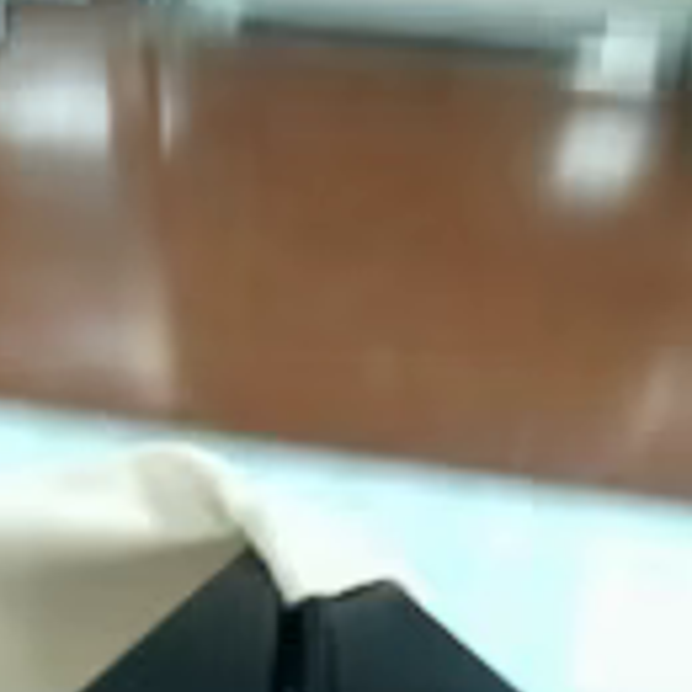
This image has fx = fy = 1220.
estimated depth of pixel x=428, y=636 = 15 cm
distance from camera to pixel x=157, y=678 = 14 cm
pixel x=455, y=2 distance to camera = 122 cm
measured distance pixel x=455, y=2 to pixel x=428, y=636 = 114 cm
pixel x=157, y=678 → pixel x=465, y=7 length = 115 cm
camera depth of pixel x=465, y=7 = 122 cm
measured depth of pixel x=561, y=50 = 123 cm
